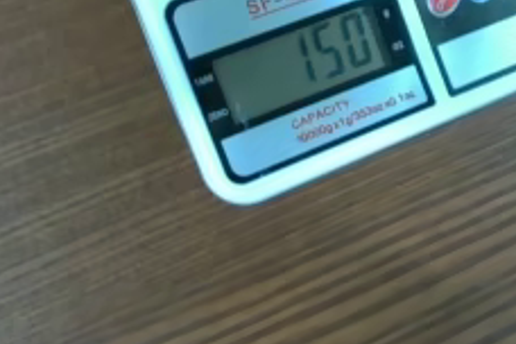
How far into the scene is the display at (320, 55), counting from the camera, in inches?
Depth: 8.6in.
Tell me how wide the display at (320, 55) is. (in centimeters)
I'd put it at 1.9cm.
